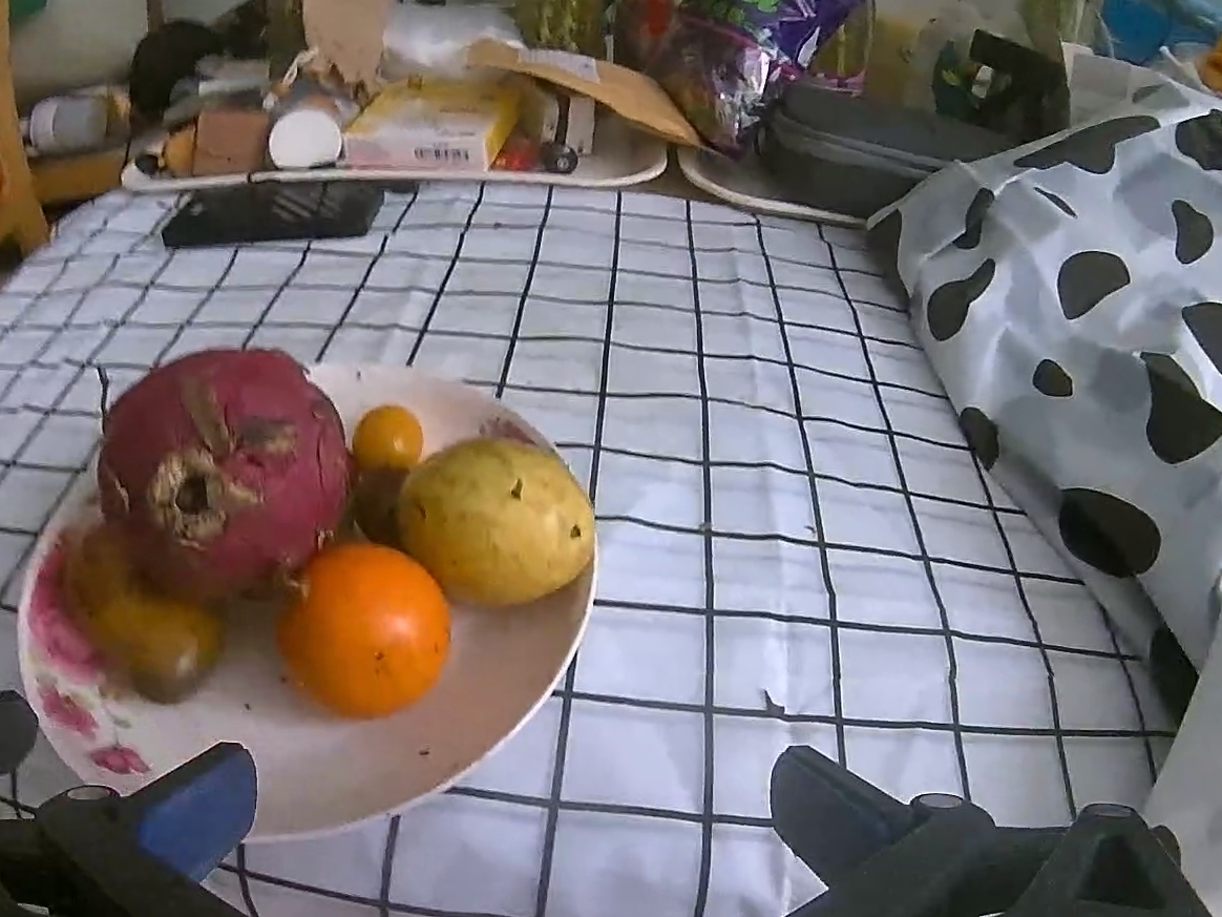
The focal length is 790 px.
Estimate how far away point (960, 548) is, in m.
0.297
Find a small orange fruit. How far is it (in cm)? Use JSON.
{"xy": [365, 619], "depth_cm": 21.4}
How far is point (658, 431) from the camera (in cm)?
34.0
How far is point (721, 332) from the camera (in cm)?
39.0
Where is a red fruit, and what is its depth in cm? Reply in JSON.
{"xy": [225, 462], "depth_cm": 19.1}
